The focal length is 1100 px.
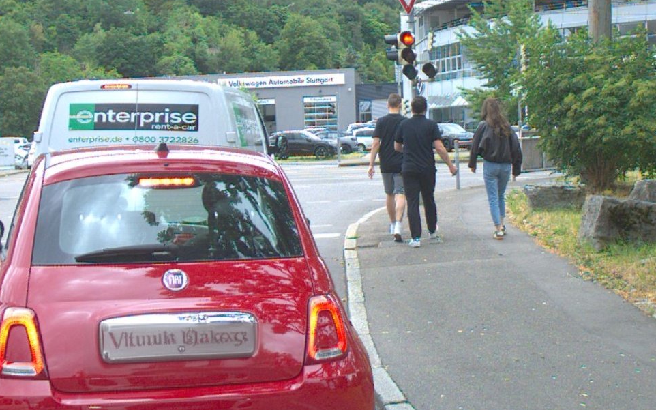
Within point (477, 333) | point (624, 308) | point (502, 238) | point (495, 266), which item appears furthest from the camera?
point (502, 238)

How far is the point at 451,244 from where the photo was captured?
42.8ft

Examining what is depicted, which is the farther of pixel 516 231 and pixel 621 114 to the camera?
pixel 621 114

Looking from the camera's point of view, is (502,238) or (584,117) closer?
(502,238)

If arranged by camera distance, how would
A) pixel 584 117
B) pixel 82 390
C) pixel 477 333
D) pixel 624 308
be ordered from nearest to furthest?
pixel 82 390
pixel 477 333
pixel 624 308
pixel 584 117

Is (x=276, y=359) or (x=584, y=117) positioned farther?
(x=584, y=117)

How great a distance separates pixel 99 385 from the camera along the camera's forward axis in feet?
12.9

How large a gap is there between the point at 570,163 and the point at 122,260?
15.2 m

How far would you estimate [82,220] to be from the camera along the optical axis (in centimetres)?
449

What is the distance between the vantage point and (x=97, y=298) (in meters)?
4.09

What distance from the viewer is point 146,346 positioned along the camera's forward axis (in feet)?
13.3

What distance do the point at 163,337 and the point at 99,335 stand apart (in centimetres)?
23

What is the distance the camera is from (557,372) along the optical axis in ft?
22.2

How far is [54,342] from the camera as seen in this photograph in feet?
13.1

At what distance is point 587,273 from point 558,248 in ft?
5.99

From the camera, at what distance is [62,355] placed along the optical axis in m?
4.00

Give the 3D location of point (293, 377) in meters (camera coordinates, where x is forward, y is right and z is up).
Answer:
(4.09, -0.13, -0.61)

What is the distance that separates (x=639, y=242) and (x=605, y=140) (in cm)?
681

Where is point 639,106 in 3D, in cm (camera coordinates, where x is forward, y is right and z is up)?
(1756, 501, 152)

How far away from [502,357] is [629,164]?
11822mm

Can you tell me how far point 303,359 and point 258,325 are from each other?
0.68 feet

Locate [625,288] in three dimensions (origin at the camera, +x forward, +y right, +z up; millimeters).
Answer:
(9513, 2573, -682)

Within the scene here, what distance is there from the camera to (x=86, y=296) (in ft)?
13.4
